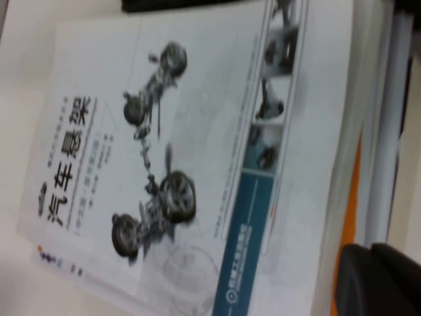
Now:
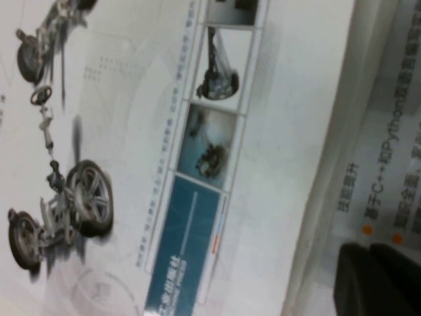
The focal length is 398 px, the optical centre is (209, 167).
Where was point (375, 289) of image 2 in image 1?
on the gripper
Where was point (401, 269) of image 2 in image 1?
on the gripper
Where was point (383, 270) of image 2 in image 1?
on the gripper
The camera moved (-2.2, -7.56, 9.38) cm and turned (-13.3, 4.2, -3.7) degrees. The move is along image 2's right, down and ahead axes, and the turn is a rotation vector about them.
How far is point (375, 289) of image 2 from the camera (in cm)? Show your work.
Same point in image 1: it moves with the camera, so can't triangulate
Depth by eye ≈ 8.9 cm
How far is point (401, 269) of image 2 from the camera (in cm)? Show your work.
Same point in image 1: it moves with the camera, so can't triangulate
Depth by eye ≈ 9.8 cm
